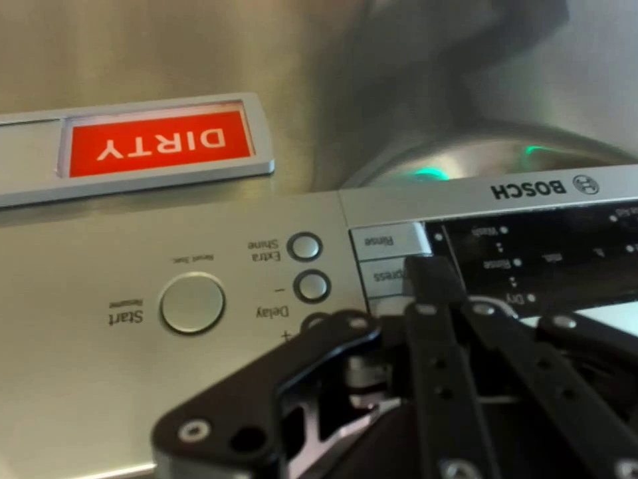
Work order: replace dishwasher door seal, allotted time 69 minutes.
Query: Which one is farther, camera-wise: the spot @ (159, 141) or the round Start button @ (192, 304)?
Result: spot @ (159, 141)
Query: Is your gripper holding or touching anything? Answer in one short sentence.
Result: My gripper isn't holding any object, but its tip is at the buttons beside the dark display, perhaps touching one.
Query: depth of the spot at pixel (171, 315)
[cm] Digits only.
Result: 16.1
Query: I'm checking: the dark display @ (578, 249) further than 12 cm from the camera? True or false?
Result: True
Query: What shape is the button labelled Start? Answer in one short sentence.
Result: The Start button is round.
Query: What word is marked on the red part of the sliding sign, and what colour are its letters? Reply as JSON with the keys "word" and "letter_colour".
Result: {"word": "DIRTY", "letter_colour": "white"}
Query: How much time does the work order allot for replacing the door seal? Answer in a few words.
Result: 69 minutes
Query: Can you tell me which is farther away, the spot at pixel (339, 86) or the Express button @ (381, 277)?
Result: spot at pixel (339, 86)
